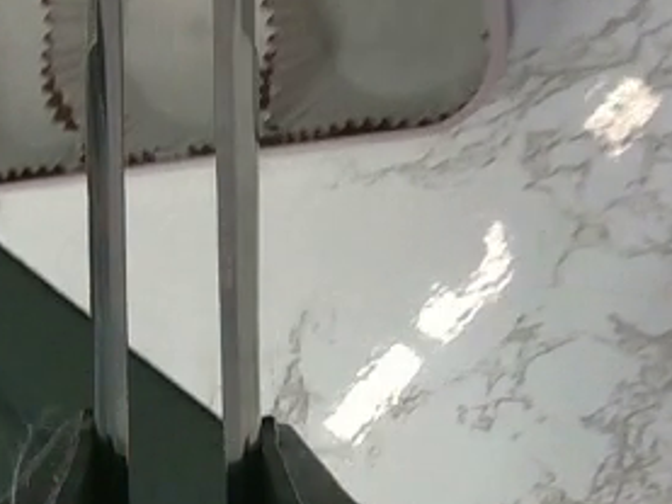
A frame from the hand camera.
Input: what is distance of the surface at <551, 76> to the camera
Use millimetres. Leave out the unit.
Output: 279
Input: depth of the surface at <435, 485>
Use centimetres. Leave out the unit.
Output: 32.4
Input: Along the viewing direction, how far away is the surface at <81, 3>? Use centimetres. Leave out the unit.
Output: 26.5
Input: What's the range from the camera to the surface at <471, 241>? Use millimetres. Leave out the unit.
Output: 297
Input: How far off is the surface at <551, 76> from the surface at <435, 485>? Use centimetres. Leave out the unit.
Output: 13.8
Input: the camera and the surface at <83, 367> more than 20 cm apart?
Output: yes
